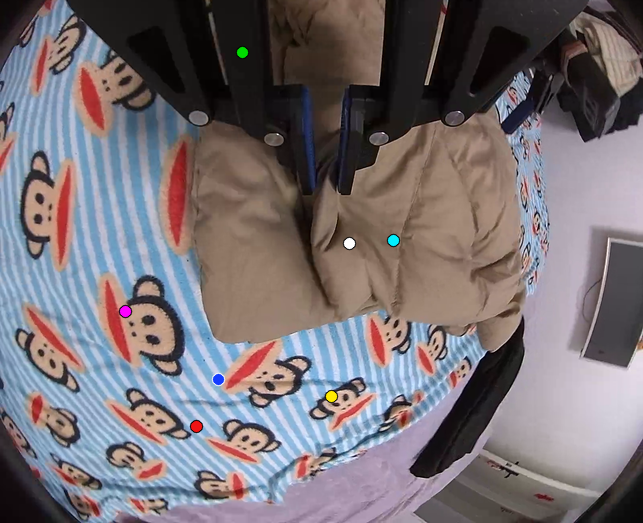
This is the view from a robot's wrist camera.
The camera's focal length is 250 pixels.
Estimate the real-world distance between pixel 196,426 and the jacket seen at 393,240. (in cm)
Around 24.5 centimeters.
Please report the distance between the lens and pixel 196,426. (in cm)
16.8 centimeters.
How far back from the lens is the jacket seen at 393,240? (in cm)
14.1 centimeters or so.
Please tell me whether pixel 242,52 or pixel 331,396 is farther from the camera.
Probably pixel 331,396.
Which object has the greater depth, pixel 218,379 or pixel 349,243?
Pixel 218,379 is farther.
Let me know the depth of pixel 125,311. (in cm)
Approximately 13.1 centimeters.
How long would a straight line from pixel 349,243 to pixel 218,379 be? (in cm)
Straight line: 16.1 centimeters.
